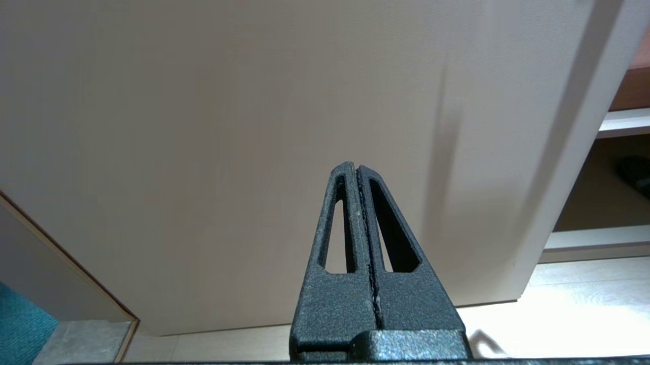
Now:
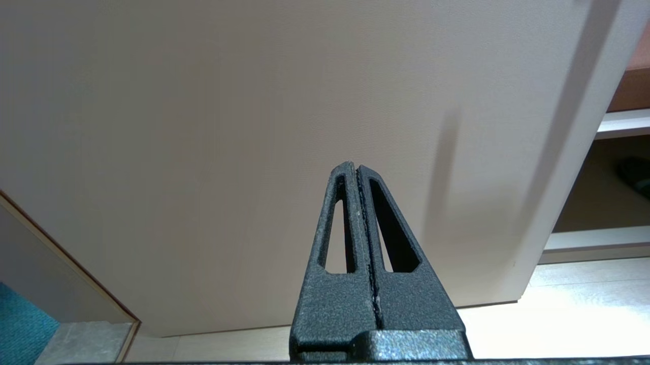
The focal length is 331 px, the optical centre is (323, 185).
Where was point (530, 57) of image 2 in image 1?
[532, 55]
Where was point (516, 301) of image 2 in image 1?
[515, 300]
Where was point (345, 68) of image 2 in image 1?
[346, 66]
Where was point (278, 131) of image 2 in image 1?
[278, 130]
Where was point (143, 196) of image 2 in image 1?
[142, 195]
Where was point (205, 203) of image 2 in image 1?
[205, 202]
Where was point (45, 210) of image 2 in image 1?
[44, 209]
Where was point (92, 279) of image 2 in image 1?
[91, 277]
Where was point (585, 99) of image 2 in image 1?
[587, 98]
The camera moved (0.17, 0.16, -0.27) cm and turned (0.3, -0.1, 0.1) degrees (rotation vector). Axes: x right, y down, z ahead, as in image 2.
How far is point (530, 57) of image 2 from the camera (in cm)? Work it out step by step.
Match in image 1: (532, 55)
Lens distortion: small
Without the rotation = (532, 55) rotated by (-0.3, 0.1, -0.1) degrees = (532, 56)
Shift in x = 532 - 530 = 2 px, too small to triangulate
Estimated depth: about 42.0 cm
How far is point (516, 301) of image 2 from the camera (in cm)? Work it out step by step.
Match in image 1: (515, 300)
Lens distortion: small
Without the rotation = (515, 300) rotated by (-0.3, 0.1, -0.1) degrees = (516, 302)
Shift in y = 302 - 301 = 1 px, too small to triangulate
Estimated depth: about 80.6 cm
